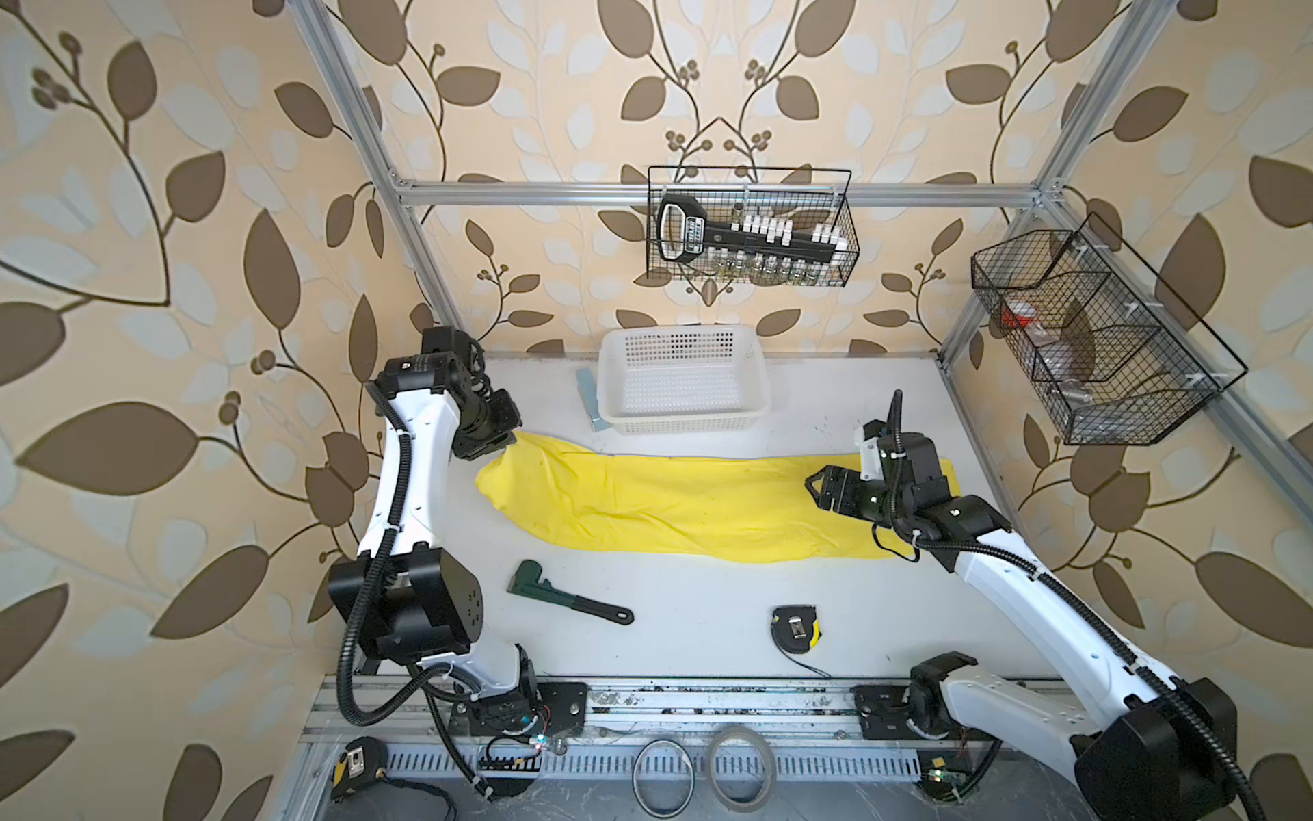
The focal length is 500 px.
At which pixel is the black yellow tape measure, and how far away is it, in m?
(797, 630), 0.804 m
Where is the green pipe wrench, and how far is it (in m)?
(528, 580), 0.867 m
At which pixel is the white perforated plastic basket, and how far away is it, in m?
(650, 379), 1.190 m
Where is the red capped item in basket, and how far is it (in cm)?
(1018, 314), 82.6 cm
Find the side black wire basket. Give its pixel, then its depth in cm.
(1082, 316), 81.7 cm
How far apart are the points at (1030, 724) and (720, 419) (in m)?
0.646
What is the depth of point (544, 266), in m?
1.074
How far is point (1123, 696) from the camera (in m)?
0.406
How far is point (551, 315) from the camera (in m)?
1.178
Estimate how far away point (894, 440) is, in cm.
60.9
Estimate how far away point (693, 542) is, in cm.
90.0
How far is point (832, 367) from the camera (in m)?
1.237
